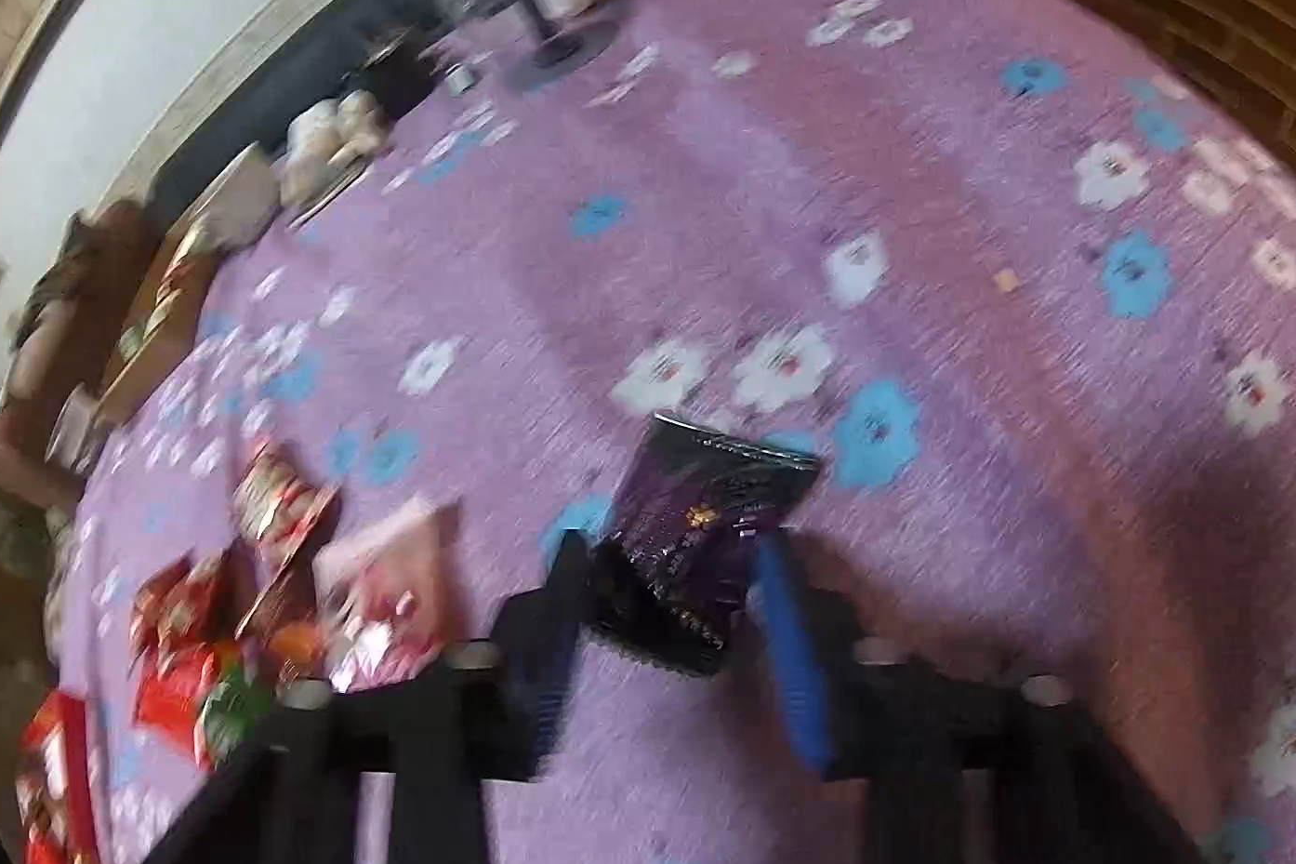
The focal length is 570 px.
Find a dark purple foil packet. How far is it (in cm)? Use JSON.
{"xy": [704, 532], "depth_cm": 12.6}
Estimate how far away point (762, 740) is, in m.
0.105
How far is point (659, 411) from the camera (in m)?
0.156
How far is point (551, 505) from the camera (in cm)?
15.3
